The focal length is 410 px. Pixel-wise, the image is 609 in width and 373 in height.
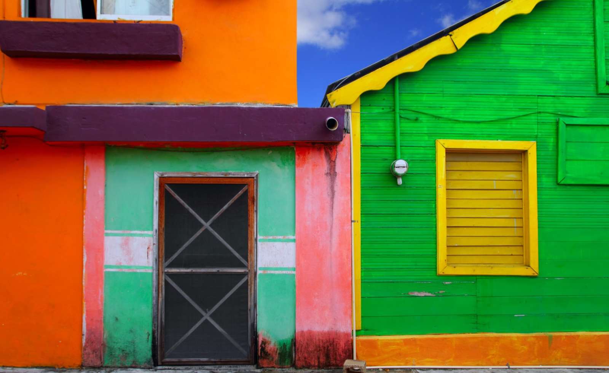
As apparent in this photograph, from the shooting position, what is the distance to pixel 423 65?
16.9 ft

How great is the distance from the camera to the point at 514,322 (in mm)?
5215

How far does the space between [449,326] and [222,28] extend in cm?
470

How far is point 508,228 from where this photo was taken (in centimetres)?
536

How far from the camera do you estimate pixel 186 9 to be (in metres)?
5.12

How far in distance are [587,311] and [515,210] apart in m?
1.56

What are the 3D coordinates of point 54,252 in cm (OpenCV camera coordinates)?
(-305, 81, 501)

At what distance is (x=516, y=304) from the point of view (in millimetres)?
5230

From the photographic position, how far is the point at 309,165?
5.12 m

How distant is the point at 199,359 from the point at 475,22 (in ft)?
17.8

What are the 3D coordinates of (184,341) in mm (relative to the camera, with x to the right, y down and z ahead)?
(-1477, 1916, 5074)

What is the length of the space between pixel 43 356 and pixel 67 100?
3.12 metres

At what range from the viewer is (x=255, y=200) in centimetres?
511

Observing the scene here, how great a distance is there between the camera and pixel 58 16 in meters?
5.29

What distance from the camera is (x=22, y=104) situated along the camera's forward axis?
200 inches

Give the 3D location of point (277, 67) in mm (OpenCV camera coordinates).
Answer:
(-342, -1504, 5176)

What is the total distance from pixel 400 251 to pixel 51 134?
14.5 feet

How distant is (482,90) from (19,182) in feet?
19.5
